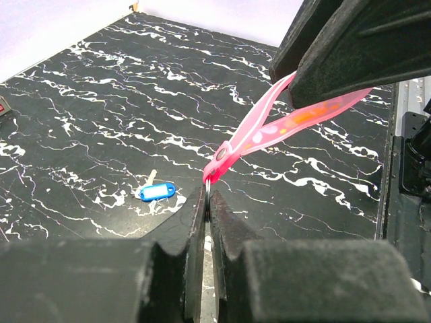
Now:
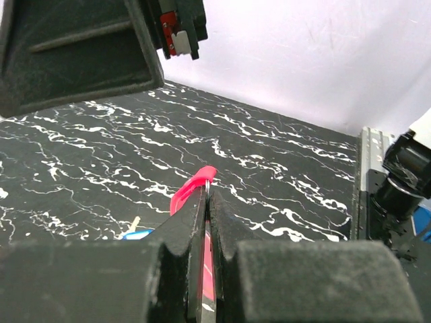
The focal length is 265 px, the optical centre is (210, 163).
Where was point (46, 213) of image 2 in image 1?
[64, 169]
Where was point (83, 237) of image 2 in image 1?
[101, 191]
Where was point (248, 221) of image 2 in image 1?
[270, 171]
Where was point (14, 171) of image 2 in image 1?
[29, 128]
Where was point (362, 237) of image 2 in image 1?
[394, 187]
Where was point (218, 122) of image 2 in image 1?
[236, 67]
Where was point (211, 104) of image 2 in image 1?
[227, 47]
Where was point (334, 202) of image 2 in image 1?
[364, 150]
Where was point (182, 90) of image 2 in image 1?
[196, 33]
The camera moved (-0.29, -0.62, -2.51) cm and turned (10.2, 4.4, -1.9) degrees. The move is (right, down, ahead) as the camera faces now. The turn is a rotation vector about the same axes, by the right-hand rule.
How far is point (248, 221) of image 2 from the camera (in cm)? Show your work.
Match in image 1: (270, 171)
Lens distortion: small
Without the rotation = (270, 171) rotated by (-10.2, -4.4, 1.9) degrees = (249, 220)
Shift in x = 249 - 248 = 1 px, too small to triangulate
Depth by eye ≈ 41.4 cm
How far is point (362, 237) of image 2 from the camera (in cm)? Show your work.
Match in image 1: (394, 187)
Lens distortion: small
Without the rotation = (394, 187) rotated by (-10.2, -4.4, 1.9) degrees = (369, 239)
Shift in x = 369 - 362 = 7 px, too small to triangulate
Depth by eye ≈ 40.8 cm
